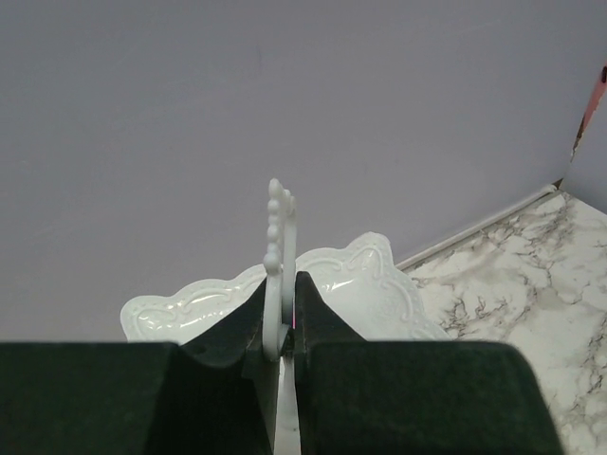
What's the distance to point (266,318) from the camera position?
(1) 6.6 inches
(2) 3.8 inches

(2) 3.8 inches

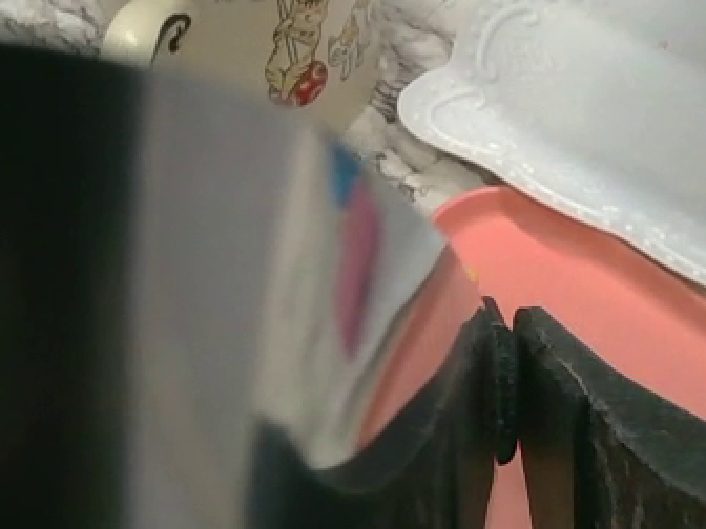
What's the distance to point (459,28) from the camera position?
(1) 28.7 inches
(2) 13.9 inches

(2) 13.9 inches

